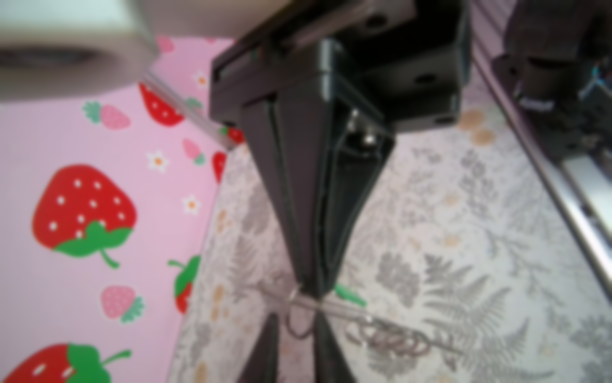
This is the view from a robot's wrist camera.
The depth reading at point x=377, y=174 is 108 mm.
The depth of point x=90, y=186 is 485 mm.
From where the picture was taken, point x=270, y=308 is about 415 mm away.
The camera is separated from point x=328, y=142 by 69 mm.
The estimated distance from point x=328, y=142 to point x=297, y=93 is 18 mm.
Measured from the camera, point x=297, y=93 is 69 mm away.
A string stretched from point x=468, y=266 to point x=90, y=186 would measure 728 mm.
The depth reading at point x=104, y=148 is 523 mm.
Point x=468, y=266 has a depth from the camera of 272 mm.
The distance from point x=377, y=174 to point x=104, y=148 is 668 mm.
